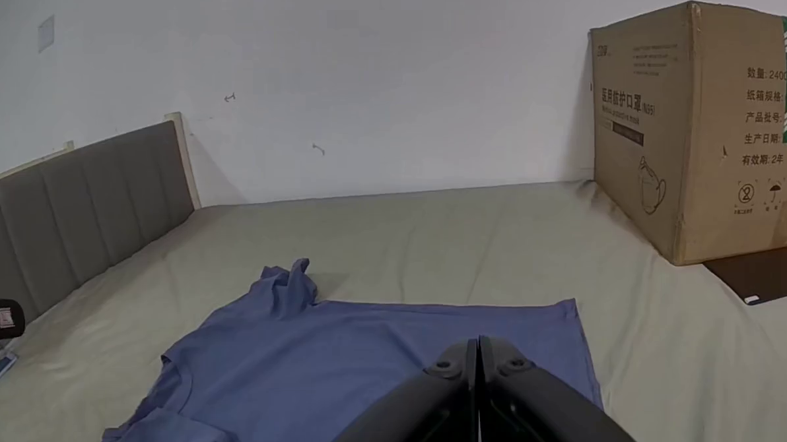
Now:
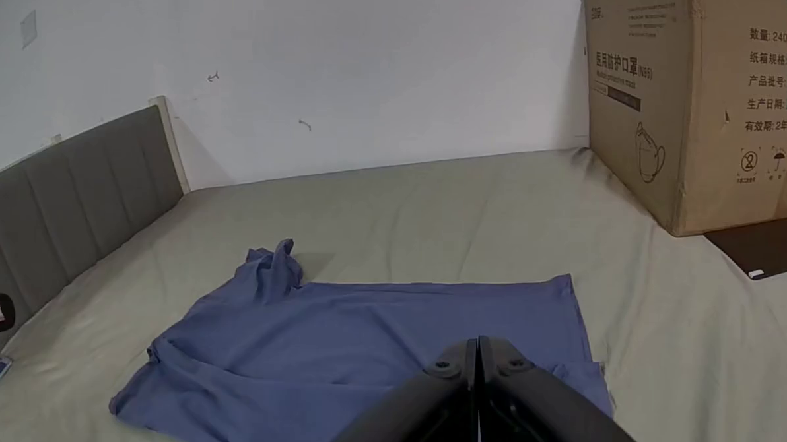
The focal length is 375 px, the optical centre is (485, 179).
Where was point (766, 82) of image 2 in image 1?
[763, 117]
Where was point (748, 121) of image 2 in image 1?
[745, 155]
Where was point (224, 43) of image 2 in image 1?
[243, 64]
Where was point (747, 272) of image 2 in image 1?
[743, 298]
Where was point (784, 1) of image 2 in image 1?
[780, 40]
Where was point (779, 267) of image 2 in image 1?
[774, 293]
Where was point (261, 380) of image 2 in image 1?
[277, 389]
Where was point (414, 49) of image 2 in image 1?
[427, 80]
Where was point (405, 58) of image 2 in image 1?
[418, 89]
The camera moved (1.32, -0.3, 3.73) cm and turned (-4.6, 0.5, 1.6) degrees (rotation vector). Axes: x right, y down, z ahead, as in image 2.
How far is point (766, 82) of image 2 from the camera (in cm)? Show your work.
Same point in image 1: (763, 117)
Lens distortion: too large to triangulate
Estimated depth: about 53.8 cm
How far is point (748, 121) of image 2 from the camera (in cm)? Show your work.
Same point in image 1: (745, 155)
Lens distortion: too large to triangulate
Estimated depth: about 56.6 cm
